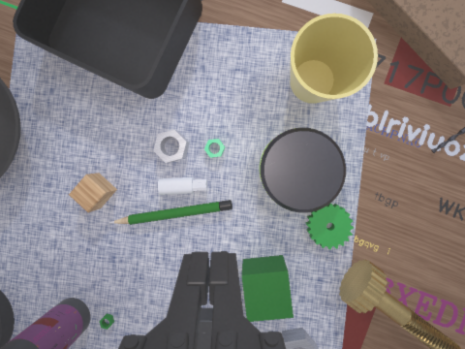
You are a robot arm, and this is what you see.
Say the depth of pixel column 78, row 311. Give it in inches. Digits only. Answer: 13.1
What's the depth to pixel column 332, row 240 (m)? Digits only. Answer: 0.313
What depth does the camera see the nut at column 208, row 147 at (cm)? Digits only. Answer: 31.7
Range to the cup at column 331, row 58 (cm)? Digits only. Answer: 29.1
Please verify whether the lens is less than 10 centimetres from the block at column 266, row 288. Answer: Nope
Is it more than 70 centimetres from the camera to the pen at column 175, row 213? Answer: Nope
